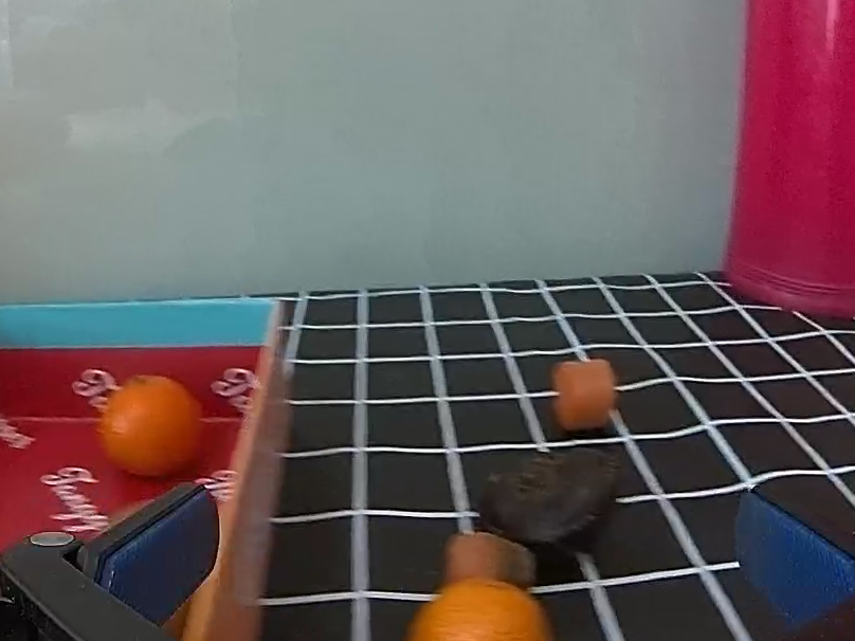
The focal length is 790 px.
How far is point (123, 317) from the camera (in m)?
0.330
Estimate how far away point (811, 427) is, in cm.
34.8
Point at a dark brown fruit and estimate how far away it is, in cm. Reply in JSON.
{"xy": [550, 497], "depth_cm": 25.8}
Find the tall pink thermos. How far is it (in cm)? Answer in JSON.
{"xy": [852, 37], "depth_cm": 43.3}
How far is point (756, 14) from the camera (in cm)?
47.2
